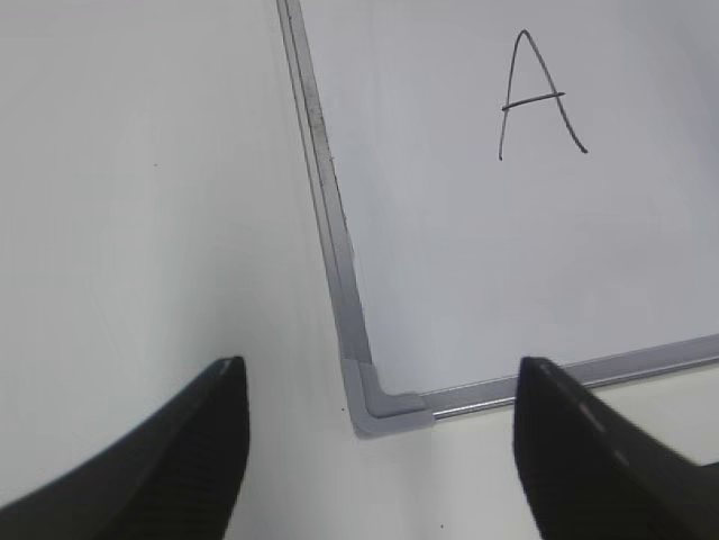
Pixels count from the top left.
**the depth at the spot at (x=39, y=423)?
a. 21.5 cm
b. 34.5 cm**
b

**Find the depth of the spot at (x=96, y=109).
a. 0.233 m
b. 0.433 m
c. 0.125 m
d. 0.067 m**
b

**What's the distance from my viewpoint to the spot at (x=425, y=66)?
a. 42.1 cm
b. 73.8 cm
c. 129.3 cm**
a

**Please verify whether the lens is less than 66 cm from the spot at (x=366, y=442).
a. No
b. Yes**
b

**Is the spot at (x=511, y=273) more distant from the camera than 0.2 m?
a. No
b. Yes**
b

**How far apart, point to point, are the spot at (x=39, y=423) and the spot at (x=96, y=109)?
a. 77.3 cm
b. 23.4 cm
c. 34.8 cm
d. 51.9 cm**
b

